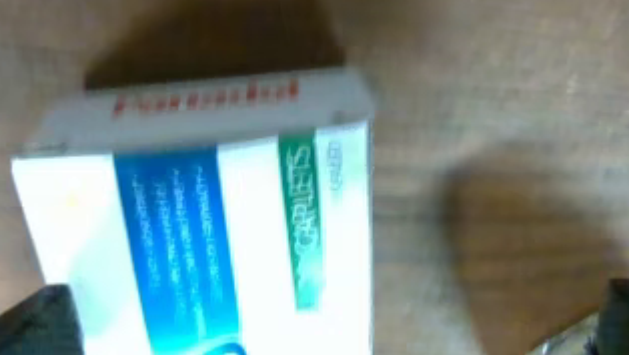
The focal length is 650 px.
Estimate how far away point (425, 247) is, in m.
0.137
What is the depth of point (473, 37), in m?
0.121
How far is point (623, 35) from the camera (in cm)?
12.4
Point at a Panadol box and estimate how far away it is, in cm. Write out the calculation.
Location: (193, 183)
Edge pixels: (40, 261), (368, 256)
Size in the image = √((368 - 40)² + (261 - 256)²) = 328 px
Physical size ≈ 5.0 cm
Depth = focal length · physical size / size in the image = 650 · 5.0 / 328 = 9.9 cm
